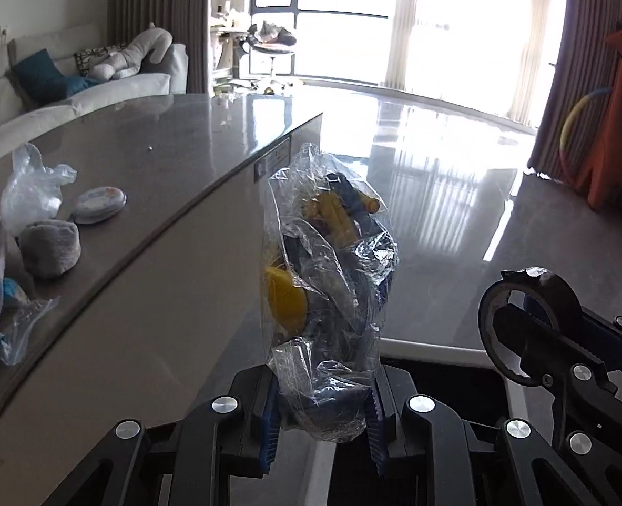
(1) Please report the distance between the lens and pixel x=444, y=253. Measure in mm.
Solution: ~928 mm.
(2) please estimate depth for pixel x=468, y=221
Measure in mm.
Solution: ~1108 mm.
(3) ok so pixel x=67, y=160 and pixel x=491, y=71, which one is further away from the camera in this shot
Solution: Pixel x=491, y=71.
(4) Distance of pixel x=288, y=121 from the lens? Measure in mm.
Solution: ~522 mm.
